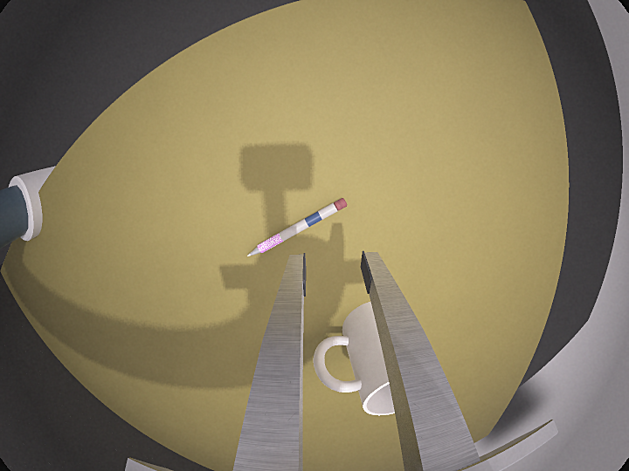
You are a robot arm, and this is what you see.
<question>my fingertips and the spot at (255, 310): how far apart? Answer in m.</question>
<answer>roughly 0.143 metres</answer>
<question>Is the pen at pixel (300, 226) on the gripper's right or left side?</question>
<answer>left</answer>
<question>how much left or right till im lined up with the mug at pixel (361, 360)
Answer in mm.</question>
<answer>30 millimetres to the right</answer>
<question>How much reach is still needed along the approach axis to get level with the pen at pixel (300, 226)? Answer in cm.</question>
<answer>roughly 7.2 centimetres</answer>
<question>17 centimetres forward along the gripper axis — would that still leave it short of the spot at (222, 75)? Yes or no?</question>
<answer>no</answer>
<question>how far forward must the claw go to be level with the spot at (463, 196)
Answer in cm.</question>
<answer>roughly 9.6 centimetres</answer>
